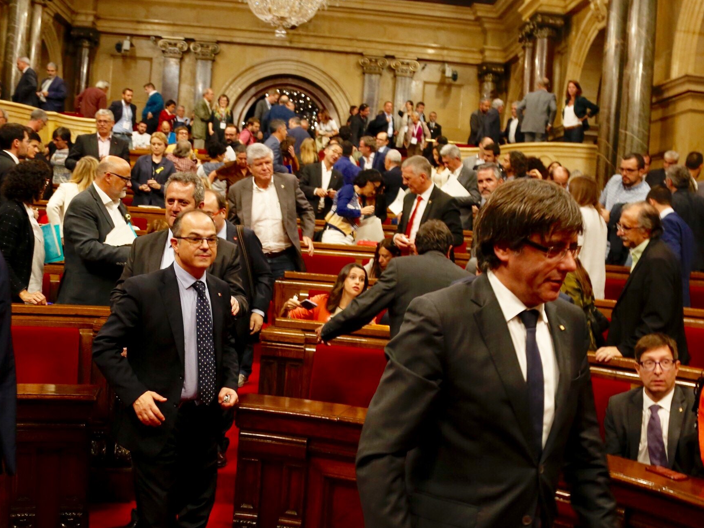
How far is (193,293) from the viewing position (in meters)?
3.12

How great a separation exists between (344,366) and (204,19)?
17.8 meters

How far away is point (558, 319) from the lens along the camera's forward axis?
5.79 feet

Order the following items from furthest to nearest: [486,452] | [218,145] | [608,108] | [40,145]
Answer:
[608,108] → [218,145] → [40,145] → [486,452]

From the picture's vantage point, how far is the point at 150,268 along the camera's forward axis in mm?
3661

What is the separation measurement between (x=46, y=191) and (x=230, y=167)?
450 centimetres

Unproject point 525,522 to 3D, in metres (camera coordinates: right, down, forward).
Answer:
(0.33, 0.50, 1.63)

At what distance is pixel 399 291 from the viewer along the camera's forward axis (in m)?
3.34

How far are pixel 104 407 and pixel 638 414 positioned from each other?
8.53 ft

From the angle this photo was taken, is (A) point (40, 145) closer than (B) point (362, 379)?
No

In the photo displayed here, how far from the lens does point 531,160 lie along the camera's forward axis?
267 inches

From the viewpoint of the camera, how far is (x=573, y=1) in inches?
626

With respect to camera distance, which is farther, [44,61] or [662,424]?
[44,61]

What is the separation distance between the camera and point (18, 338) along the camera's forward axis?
13.2ft

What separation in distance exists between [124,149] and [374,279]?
6.92 m

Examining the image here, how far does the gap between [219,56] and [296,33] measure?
1912 millimetres

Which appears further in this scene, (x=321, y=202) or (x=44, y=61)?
(x=44, y=61)

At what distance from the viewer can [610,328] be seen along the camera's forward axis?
162 inches

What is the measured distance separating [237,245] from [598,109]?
1142 cm

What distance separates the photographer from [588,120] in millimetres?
15086

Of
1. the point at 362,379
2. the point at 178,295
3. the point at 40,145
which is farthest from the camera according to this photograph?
the point at 40,145

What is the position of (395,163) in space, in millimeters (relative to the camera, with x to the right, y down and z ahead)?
(611, -1394, 11766)

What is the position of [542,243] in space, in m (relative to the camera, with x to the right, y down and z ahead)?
(0.37, -0.04, 1.65)
